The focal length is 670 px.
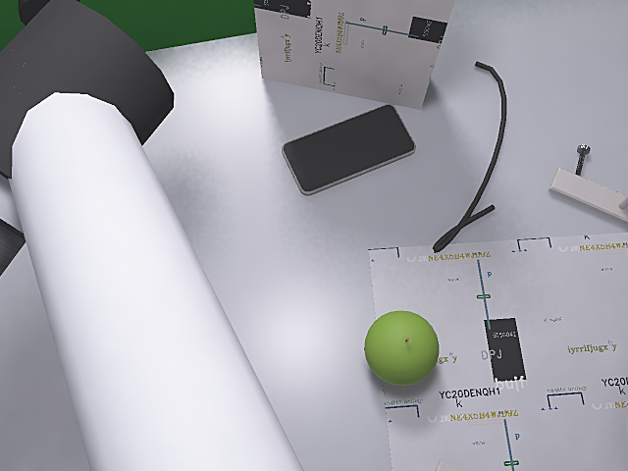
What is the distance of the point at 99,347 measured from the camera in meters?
0.263

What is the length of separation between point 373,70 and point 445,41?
0.479ft

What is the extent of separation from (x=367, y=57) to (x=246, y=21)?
1.228 feet

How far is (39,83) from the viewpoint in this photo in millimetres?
363

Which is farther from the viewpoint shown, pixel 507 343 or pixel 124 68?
pixel 507 343

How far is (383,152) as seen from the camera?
2.532 feet

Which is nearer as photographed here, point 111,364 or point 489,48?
point 111,364

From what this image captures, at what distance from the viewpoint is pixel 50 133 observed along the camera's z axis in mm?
344

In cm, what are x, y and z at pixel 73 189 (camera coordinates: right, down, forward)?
(-11.4, -2.2, 31.6)

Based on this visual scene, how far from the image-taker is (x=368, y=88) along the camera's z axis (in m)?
0.784

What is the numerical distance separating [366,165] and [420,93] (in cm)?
10.5

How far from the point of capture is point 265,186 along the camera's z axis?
763 millimetres

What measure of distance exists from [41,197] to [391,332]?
15.47 inches

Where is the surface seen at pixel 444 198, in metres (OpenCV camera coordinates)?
(0.150, -0.042, 0.761)

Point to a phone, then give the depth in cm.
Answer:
(347, 149), 77.2 cm

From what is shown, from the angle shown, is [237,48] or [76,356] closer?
[76,356]

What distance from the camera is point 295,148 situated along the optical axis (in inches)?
30.39

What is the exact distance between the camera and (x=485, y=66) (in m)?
0.816
